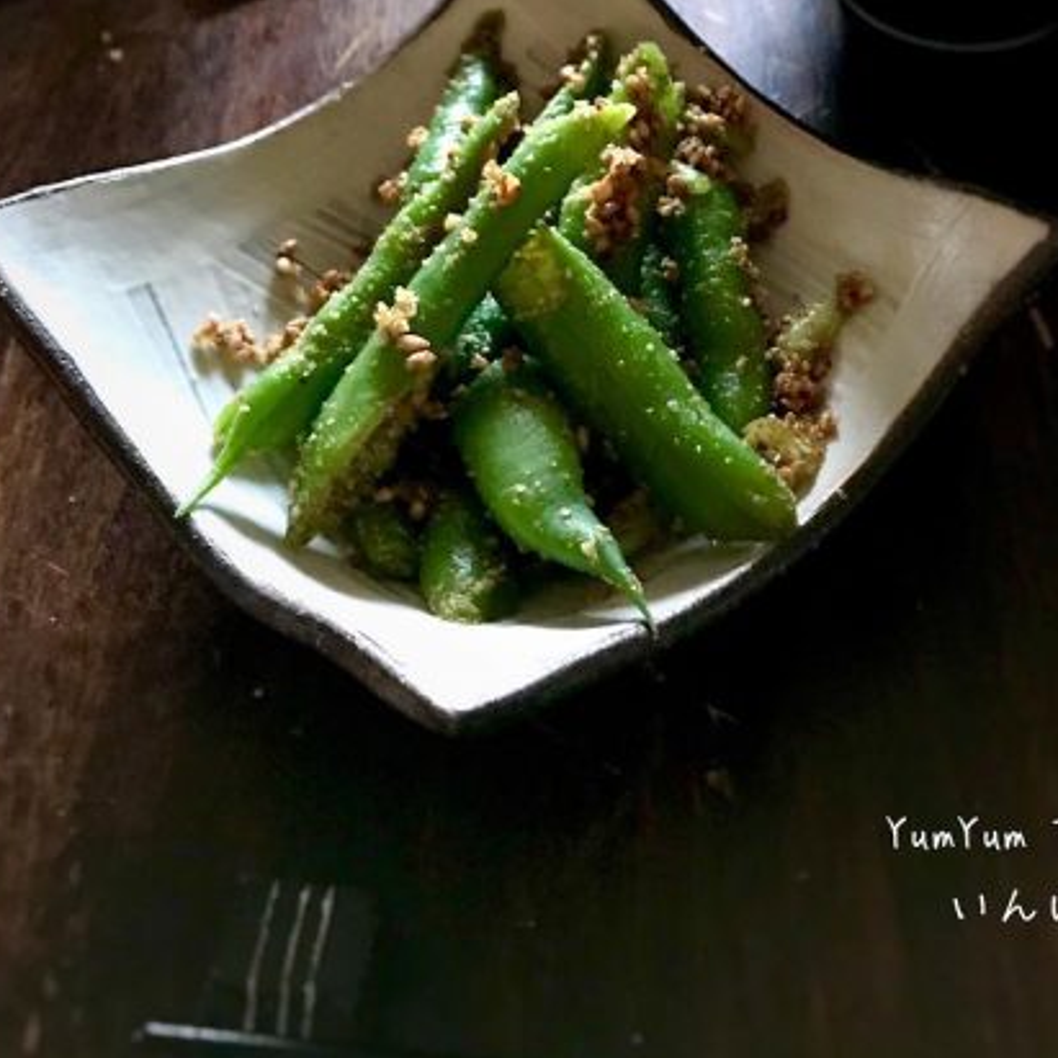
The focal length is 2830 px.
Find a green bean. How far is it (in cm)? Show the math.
Pixel: (433, 317)
Opposite edges: (289, 539), (603, 101)
Span in the image = sqrt((603 - 289)**2 + (539 - 101)**2) = 539 px
True span ~ 6.7 cm
Depth = focal length * true span / span in the image = 2830 * 6.7 / 539 = 35.2 cm
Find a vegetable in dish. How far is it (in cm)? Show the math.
Pixel: (541, 343)
Opposite edges: (289, 534), (773, 189)
Span in the image = sqrt((773 - 289)**2 + (534 - 189)**2) = 594 px
True span ~ 7.5 cm
Depth = focal length * true span / span in the image = 2830 * 7.5 / 594 = 35.7 cm
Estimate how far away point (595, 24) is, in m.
0.399
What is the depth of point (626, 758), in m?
0.347
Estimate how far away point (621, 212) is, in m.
0.375
